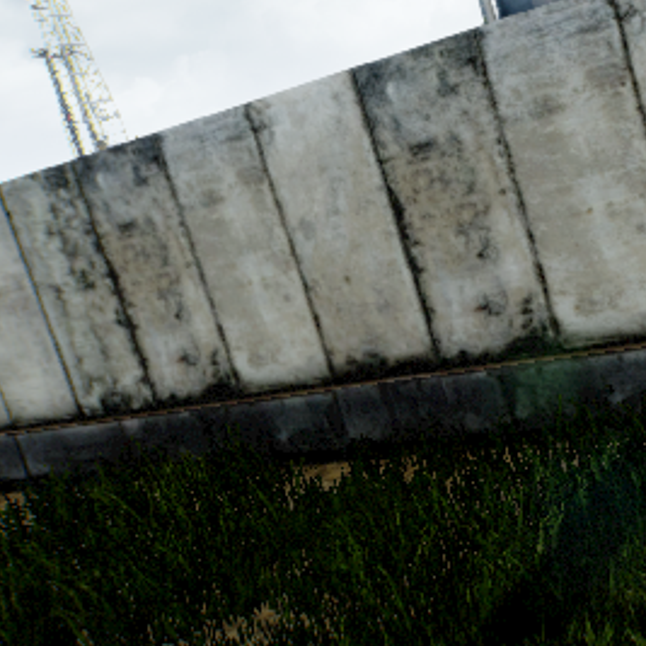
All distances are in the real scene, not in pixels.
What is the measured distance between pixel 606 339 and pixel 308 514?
116 inches

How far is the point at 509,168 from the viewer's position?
6437 millimetres

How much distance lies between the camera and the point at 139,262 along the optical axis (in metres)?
9.06

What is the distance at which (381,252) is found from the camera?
24.3 ft

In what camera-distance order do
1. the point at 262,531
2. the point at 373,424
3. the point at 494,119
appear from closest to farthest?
the point at 494,119 → the point at 262,531 → the point at 373,424

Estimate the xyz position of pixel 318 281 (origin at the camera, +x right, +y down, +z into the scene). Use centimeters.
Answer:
(-2, -43, 791)

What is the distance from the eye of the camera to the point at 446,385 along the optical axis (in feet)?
24.6

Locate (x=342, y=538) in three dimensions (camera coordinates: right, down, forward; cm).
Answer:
(20, 170, 666)

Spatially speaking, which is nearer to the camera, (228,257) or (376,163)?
(376,163)

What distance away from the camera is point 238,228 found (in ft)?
26.9

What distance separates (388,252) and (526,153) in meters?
1.70

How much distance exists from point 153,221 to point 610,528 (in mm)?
5811

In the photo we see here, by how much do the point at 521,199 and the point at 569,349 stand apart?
1.42 metres

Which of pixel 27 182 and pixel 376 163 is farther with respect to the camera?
pixel 27 182

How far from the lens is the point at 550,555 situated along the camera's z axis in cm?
476

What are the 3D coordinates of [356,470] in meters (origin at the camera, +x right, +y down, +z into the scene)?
(0.37, 1.40, 7.87)

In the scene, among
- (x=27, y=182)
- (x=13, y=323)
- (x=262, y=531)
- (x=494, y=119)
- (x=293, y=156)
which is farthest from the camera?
(x=13, y=323)

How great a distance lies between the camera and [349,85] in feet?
22.9

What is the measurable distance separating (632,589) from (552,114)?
12.1ft

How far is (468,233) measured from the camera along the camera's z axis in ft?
22.5

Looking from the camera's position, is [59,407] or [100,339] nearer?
[100,339]

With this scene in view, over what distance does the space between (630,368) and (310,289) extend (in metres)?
3.24

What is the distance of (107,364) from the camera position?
9862mm
